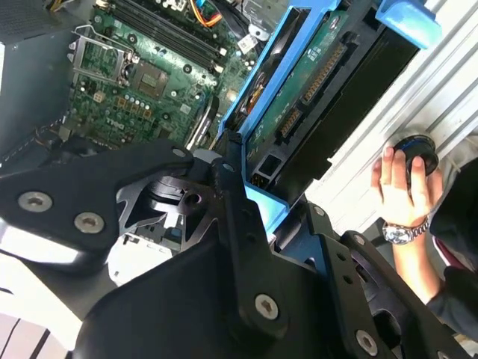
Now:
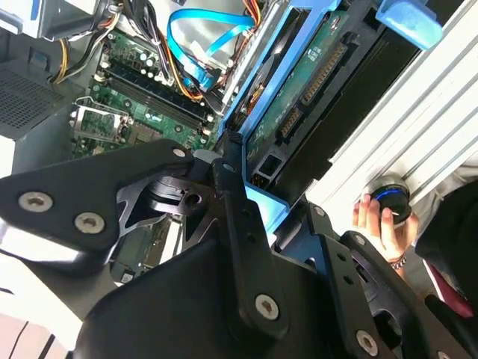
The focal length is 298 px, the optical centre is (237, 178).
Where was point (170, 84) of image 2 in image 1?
[181, 9]
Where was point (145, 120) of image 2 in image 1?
[151, 59]
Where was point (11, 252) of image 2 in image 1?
on the gripper
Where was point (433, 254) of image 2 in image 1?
[448, 232]
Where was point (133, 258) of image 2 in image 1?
hidden
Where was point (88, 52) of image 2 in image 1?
out of view
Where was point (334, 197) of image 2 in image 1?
[353, 153]
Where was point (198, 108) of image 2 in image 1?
[210, 41]
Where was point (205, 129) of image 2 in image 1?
[217, 66]
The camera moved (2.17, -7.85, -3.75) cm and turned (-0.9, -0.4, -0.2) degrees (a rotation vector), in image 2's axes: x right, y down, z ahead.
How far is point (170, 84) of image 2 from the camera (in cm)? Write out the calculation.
In image 1: (181, 9)
Lens distortion: small
With the camera's turn undone = (181, 9) rotated by (0.9, 0.4, 0.2) degrees = (183, 3)
Shift in y = 3 - 84 = -81 px
Pixels from centre = 3 - 178 = -175 px
Depth = (focal length × move down - pixels from centre × move ahead) / shift = (298 × (-7.85) - (-175) × (-3.75)) / (-81) = (-2339.3 - 656.25) / (-81) = -2995.55 / (-81) = 37.0 cm
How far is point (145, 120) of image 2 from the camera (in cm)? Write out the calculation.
In image 1: (151, 59)
Lens distortion: small
With the camera's turn undone = (151, 59) rotated by (0.9, 0.4, 0.2) degrees = (153, 53)
Shift in y = 53 - 120 = -67 px
Pixels from centre = 53 - 178 = -125 px
Depth = (focal length × move down - pixels from centre × move ahead) / shift = (298 × (-7.85) - (-125) × (-3.75)) / (-67) = (-2339.3 - 468.75) / (-67) = -2808.05 / (-67) = 41.9 cm
